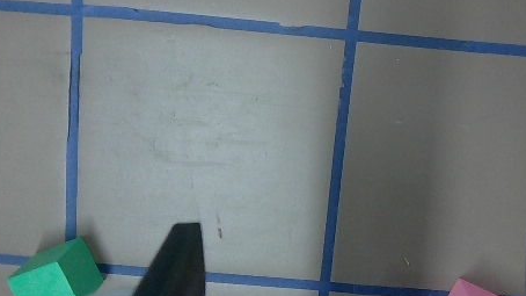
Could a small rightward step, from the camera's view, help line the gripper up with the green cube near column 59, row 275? no
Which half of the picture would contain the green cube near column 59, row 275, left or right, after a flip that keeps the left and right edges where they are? left
